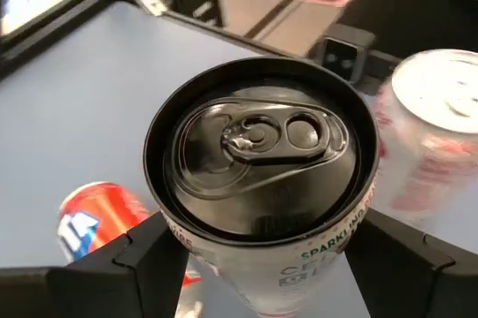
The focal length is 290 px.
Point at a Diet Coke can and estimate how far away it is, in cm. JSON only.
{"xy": [447, 105], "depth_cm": 14.5}
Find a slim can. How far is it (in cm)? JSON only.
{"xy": [101, 208], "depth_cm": 19.6}
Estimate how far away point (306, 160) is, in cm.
6.9
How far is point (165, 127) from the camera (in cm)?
7.9
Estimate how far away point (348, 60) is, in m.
0.302
